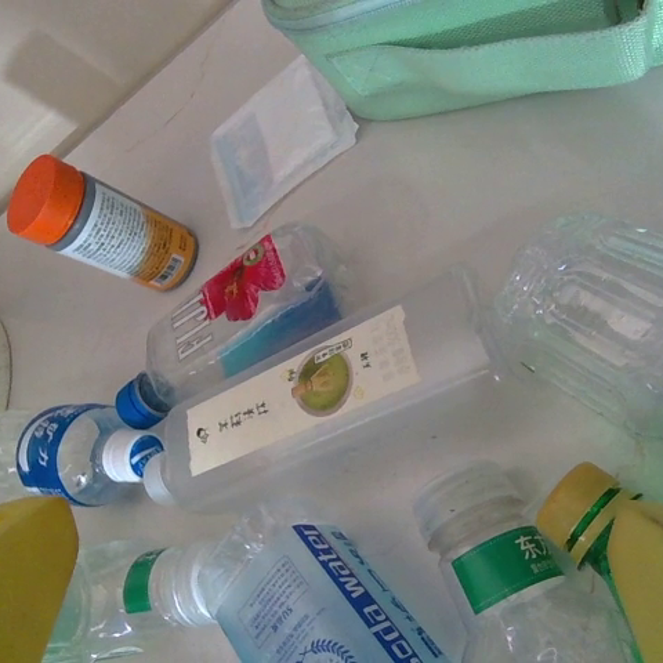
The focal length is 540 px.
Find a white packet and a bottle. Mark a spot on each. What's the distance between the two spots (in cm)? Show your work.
White packet: pixel (293, 127), depth: about 35.5 cm
Bottle: pixel (281, 290), depth: about 26.1 cm
Offset across the image: about 11.4 cm
Depth offset = 35.5 - 26.1 = 9.4 cm
Straight-line distance = sqrt(offset across the image^2 + depth offset^2) = sqrt(11.4^2 + 9.4^2) = 14.8 cm
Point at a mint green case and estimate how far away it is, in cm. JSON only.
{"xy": [401, 58], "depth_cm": 25.1}
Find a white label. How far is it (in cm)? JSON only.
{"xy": [363, 365], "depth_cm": 21.4}
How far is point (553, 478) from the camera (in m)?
0.219
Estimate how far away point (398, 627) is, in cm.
20.4
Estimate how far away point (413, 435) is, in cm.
25.8
